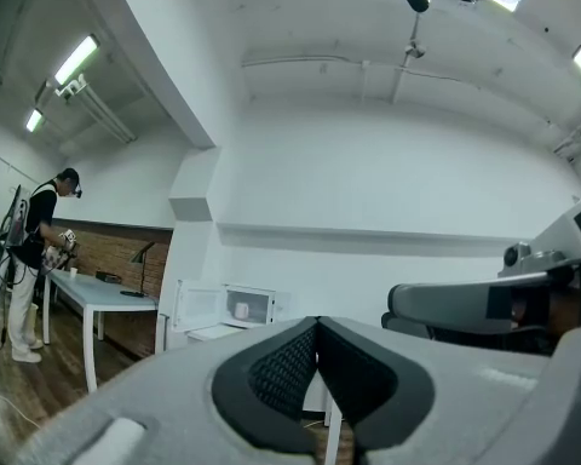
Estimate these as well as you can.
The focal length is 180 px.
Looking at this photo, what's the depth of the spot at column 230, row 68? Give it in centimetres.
147.5 centimetres.
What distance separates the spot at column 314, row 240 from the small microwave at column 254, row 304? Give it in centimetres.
68.5 centimetres.
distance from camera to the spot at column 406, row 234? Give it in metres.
1.244 metres.
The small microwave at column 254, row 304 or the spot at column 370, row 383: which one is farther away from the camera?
The small microwave at column 254, row 304.
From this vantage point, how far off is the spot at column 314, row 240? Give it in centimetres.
149.1 centimetres.
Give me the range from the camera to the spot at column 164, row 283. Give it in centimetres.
142.7 centimetres.
